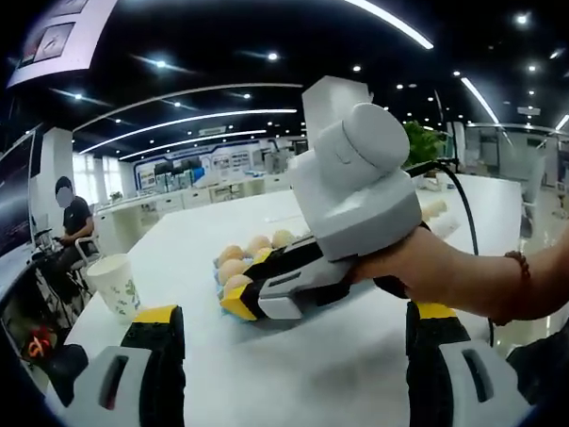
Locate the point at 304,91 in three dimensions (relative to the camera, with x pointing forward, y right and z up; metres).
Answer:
(3.957, 0.444, 2.782)

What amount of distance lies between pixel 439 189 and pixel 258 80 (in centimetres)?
401.9

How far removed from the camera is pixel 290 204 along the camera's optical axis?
812 mm

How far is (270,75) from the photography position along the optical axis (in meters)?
3.326

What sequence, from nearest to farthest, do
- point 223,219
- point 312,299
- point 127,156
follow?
point 312,299 < point 223,219 < point 127,156

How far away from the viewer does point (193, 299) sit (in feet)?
0.810

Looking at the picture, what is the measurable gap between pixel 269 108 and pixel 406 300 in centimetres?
563.7

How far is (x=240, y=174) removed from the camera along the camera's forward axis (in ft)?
11.524

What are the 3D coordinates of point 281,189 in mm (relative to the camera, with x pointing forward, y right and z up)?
(3012, -50, 356)

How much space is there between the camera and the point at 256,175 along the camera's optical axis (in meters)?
3.395

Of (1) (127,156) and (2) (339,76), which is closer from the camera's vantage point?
(2) (339,76)

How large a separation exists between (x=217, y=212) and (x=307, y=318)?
28.54 inches

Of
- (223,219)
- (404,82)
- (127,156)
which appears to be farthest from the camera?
(127,156)

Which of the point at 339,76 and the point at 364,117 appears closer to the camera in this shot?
the point at 364,117

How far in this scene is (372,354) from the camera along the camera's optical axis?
0.426 feet

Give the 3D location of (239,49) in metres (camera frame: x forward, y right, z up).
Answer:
(2.313, -0.736, 2.589)

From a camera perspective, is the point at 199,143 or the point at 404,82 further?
the point at 199,143

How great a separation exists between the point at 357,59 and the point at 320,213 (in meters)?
4.053

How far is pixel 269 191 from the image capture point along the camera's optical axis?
2.956m

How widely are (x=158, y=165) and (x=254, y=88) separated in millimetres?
3535

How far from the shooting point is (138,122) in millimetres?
3789

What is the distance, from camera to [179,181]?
17.091 feet

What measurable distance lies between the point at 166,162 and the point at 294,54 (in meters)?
4.547
